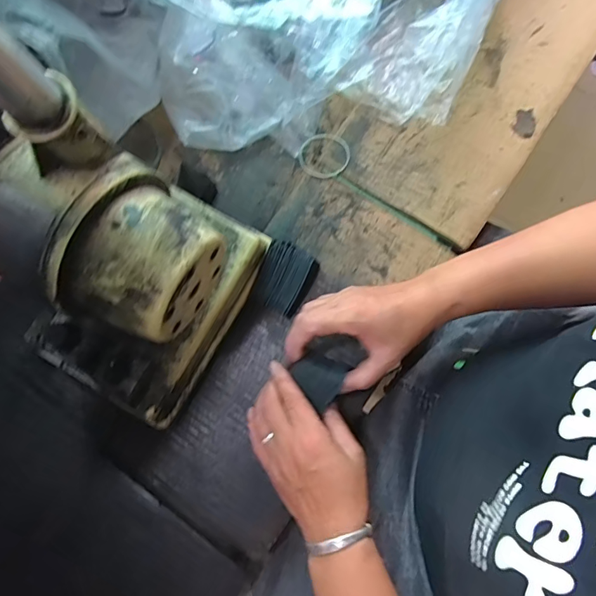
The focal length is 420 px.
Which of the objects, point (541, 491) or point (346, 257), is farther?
point (346, 257)

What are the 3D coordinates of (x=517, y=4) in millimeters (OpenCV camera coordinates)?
(264, -353, 511)

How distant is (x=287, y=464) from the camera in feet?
1.154

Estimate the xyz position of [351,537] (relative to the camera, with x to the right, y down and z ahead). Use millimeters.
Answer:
(41, 183, 324)

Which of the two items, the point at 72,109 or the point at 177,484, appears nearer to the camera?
the point at 72,109

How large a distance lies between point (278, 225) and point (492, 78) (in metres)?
0.304

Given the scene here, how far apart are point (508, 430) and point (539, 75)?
425 mm

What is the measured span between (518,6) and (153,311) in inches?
21.97

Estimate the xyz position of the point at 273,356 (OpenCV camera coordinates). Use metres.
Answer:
(-0.027, 0.064, 0.466)

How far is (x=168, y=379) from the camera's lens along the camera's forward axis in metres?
0.396

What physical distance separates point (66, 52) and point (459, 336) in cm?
45.1

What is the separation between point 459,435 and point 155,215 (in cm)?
28.3

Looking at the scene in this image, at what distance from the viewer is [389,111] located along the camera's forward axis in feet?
1.555

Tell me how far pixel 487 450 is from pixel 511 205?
3.796 feet

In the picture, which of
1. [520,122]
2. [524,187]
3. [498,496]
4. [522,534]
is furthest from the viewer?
[524,187]

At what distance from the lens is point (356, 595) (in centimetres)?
30.4

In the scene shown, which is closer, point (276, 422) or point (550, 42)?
point (276, 422)

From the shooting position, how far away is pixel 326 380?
38.0cm

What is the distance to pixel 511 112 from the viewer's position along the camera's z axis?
488mm

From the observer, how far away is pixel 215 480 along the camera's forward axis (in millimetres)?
432

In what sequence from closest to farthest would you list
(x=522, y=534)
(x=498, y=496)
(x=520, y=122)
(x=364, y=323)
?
1. (x=522, y=534)
2. (x=498, y=496)
3. (x=364, y=323)
4. (x=520, y=122)

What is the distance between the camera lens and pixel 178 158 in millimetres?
493

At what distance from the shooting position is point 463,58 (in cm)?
45.7
